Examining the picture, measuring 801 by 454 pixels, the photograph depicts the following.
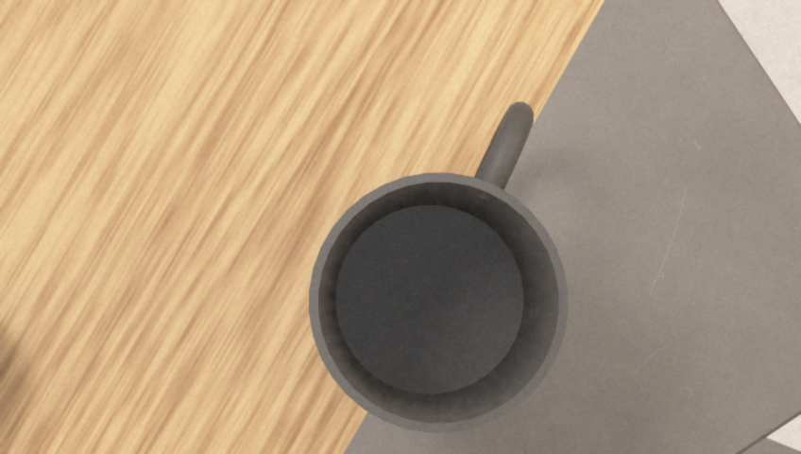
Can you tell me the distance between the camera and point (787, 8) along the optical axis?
1414 mm

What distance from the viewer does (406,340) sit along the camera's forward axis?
47.0 centimetres

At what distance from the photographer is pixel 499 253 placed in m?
0.472

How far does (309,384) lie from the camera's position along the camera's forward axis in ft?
1.552

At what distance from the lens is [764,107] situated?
1.574 ft

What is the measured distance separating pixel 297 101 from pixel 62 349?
5.48 inches

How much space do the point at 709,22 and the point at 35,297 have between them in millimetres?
300

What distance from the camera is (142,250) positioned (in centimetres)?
47.6

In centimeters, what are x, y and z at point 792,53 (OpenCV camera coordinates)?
(47.7, -21.1, 141.1)

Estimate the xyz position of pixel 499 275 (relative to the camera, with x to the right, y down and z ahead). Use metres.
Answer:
(0.040, 0.020, 0.472)

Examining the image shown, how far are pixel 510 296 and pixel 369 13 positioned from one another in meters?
0.130

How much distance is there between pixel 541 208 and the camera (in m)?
0.477

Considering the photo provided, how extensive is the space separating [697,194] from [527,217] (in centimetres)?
13.6

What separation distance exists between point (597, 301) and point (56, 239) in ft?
0.732

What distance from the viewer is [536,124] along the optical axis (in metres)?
0.479

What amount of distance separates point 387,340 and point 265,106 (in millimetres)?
109

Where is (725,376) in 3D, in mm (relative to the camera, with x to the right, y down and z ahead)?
(133, 61, 474)

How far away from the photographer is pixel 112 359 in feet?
1.553
